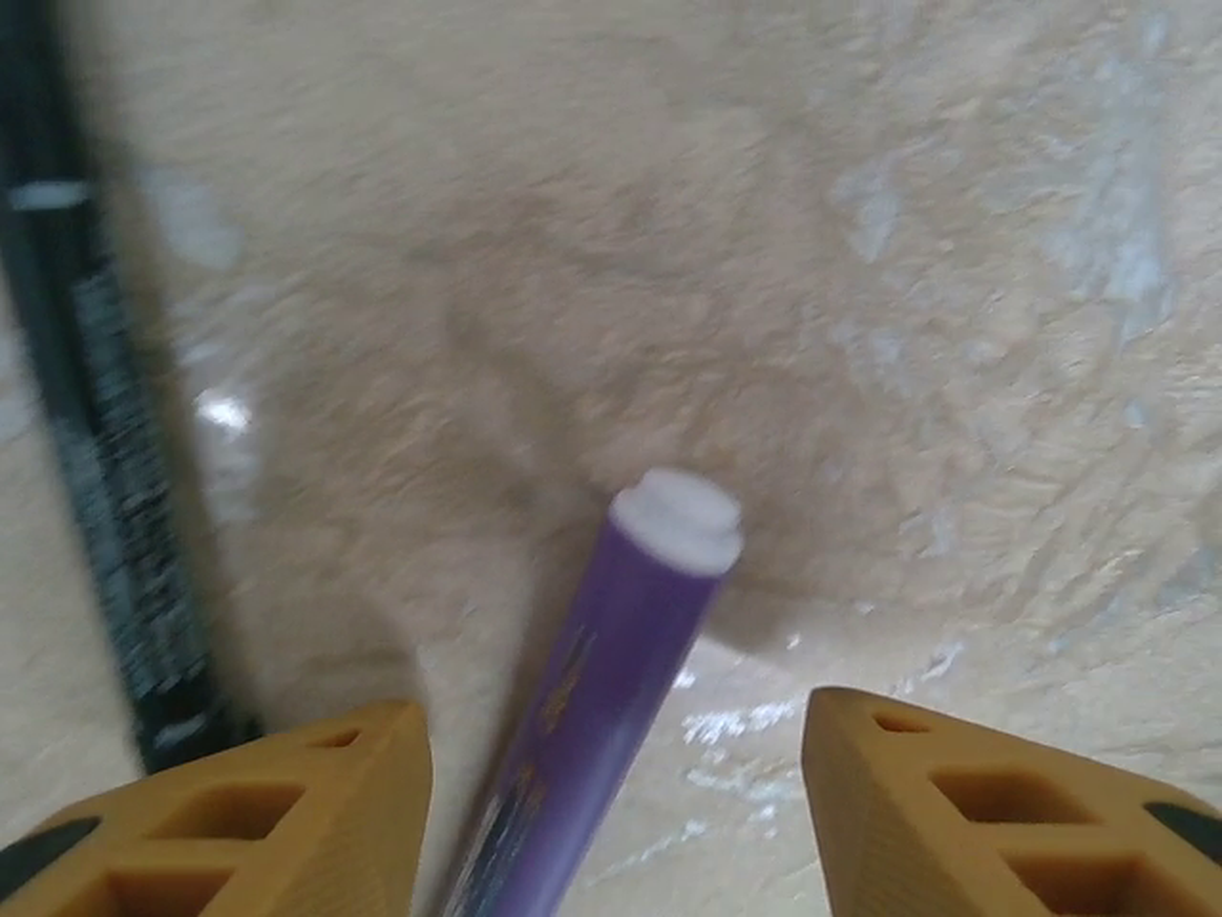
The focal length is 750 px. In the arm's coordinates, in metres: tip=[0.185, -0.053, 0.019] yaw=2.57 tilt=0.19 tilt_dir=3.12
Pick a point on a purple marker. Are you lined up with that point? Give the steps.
Purple marker: at (619, 669)
Going straight down, the gripper lands at: (609, 725)
Offset right in the picture ≈ 0.000 m
Offset up in the picture ≈ 0.012 m
Picture right, in the arm's axes = (cos(yaw), sin(yaw)) = (cos(2.57), sin(2.57)) = (-0.841, 0.541)
Picture up, in the arm's axes = (-sin(yaw), cos(yaw)) = (-0.541, -0.841)
Move = offset right × picture right + offset up × picture up = 0.000 × (-0.841, 0.541) + 0.012 × (-0.541, -0.841) = (-0.006, -0.010) m
Target = tip + move = (0.185, -0.053) + (-0.006, -0.010) = (0.179, -0.063) m
Length of the move = √((-0.006)² + (-0.010)²) = 0.012 m
Lined up (within 0.02 m)? 0.012 < 0.02, so yes
